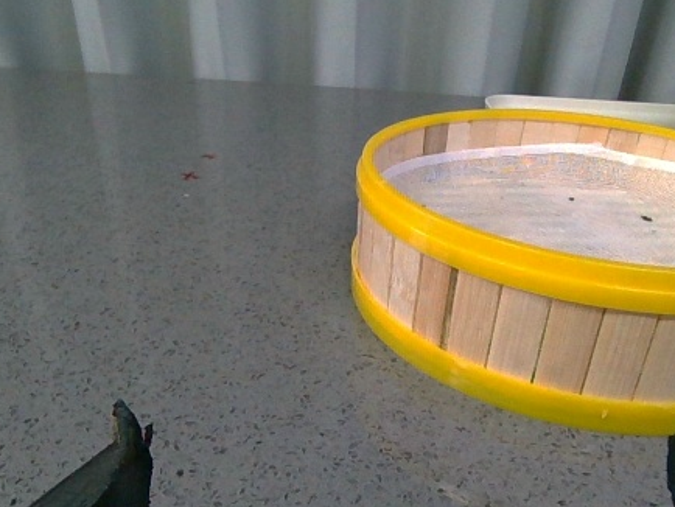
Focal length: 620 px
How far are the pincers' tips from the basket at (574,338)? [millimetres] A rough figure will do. 130 millimeters
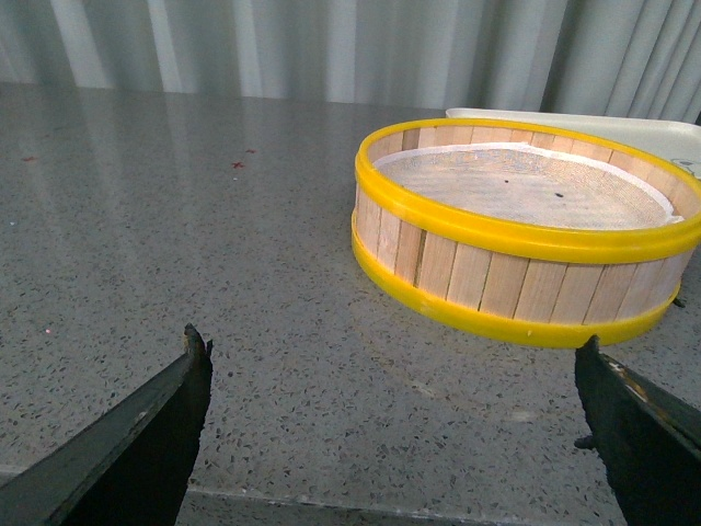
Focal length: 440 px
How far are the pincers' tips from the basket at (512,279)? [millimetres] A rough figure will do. 131 millimeters
